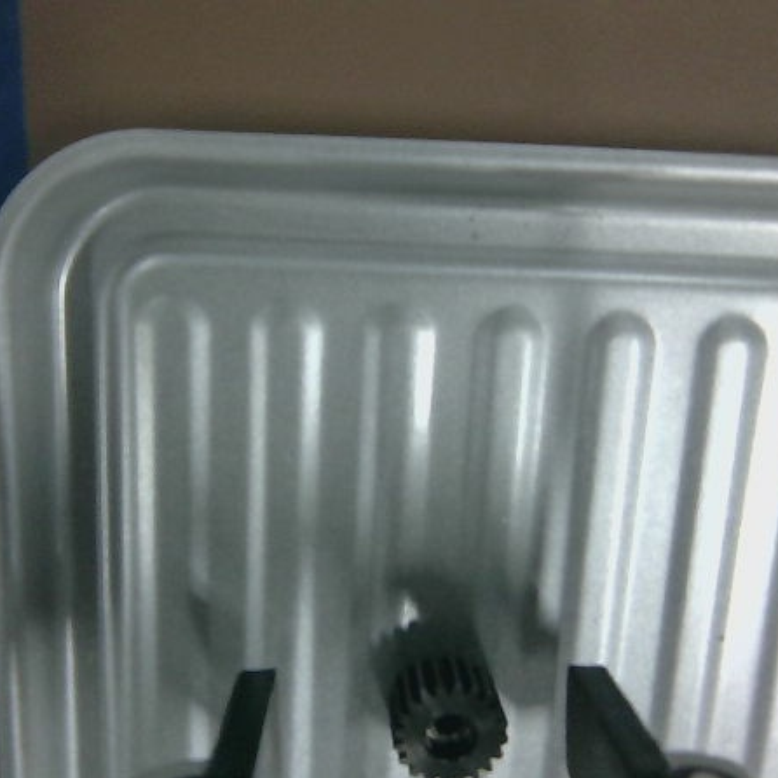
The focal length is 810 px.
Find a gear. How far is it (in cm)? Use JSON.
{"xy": [449, 723], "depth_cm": 15.2}
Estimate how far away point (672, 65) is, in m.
0.141
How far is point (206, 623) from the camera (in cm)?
15.7
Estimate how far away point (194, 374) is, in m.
0.147
